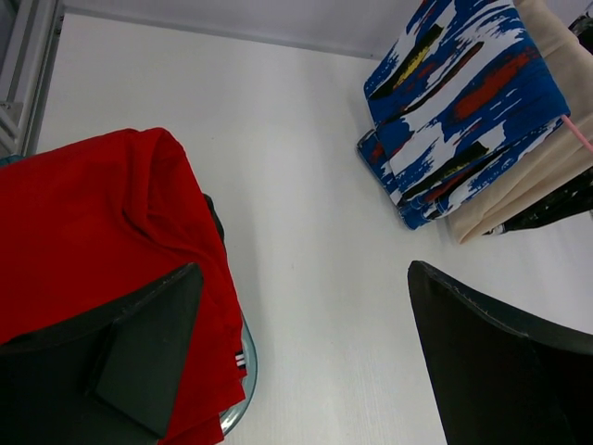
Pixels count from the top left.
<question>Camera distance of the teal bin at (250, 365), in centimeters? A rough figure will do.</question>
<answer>Measured from the camera, the teal bin at (250, 365) is 39 cm away.</answer>
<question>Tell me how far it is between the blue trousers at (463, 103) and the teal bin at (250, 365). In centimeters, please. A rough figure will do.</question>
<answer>The actual distance between the blue trousers at (463, 103) and the teal bin at (250, 365) is close to 39 cm.</answer>
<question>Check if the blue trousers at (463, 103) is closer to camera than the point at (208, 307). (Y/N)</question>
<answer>N.</answer>
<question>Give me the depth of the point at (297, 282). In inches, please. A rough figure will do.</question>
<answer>In camera coordinates, the point at (297, 282) has a depth of 20 in.</answer>
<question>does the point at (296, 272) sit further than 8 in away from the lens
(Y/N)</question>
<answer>Y.</answer>
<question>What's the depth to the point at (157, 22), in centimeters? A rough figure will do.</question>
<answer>The camera sees the point at (157, 22) at a depth of 63 cm.</answer>
